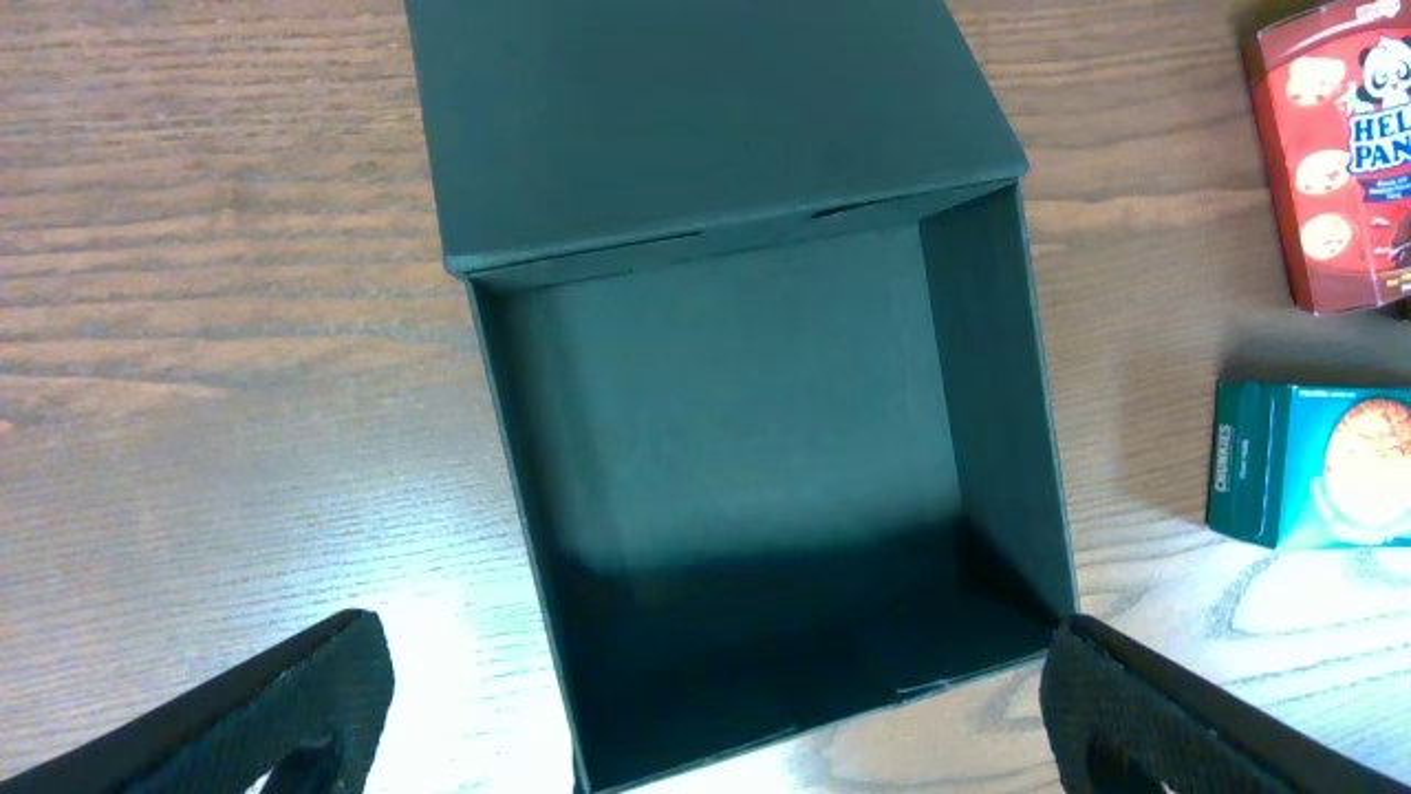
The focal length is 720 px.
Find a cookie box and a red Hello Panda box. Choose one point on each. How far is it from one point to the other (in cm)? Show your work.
Cookie box: at (1310, 462), depth ≈ 33.3 cm
Red Hello Panda box: at (1330, 58), depth ≈ 31.9 cm
Difference across the image ≈ 18.3 cm
Depth difference = 33.3 − 31.9 = 1.4 cm
Straight-line distance = √(difference across the image² + depth difference²) = √(18.3² + 1.4²) = 18.4 cm
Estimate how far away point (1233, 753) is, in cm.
6.2
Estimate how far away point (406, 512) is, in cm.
29.7
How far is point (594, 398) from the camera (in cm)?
30.6
